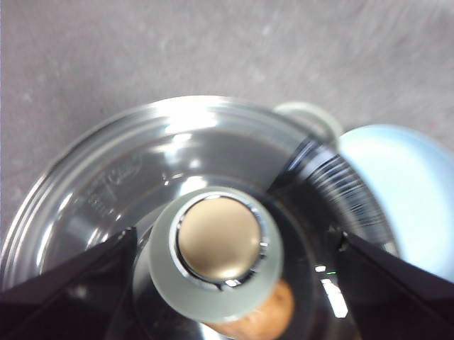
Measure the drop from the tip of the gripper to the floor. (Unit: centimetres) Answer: 21.6
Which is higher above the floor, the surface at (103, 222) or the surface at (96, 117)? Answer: surface at (103, 222)
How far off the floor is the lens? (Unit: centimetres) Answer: 34.8
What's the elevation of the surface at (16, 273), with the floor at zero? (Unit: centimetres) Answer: 13.6
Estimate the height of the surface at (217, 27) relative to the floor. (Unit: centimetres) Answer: 0.0
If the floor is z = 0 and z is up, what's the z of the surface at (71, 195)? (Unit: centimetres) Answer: 13.5
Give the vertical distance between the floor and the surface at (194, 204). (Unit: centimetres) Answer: 19.0
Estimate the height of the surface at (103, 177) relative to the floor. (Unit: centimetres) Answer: 12.8
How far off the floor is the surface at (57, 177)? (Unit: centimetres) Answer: 14.0
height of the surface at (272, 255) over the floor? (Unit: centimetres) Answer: 18.6
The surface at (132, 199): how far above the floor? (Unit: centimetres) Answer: 10.6
